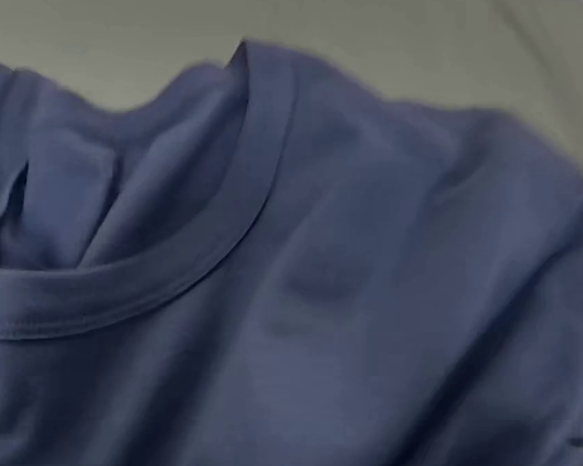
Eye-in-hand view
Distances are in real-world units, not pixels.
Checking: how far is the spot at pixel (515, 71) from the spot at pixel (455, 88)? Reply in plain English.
Somewhere around 7.6 cm.
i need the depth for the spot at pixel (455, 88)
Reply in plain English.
18.0 cm from the camera.
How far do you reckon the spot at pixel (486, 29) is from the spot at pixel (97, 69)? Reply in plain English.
approx 24.9 cm
